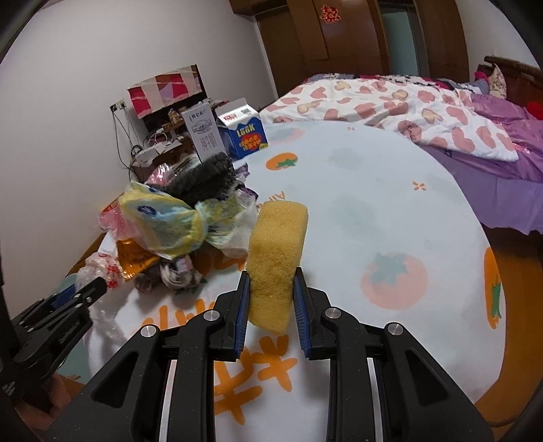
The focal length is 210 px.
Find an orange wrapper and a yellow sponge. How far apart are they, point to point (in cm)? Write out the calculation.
Orange wrapper: at (134, 260), depth ≈ 17.3 cm
Yellow sponge: at (276, 244), depth ≈ 11.3 cm
Offset in the image plane ≈ 13.7 cm
Depth offset = 17.3 - 11.3 = 6.0 cm
Straight-line distance = sqrt(offset in the image plane^2 + depth offset^2) = sqrt(13.7^2 + 6.0^2) = 15.0 cm
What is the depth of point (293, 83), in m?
3.37
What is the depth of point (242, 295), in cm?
9.4
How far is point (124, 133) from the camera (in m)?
1.56
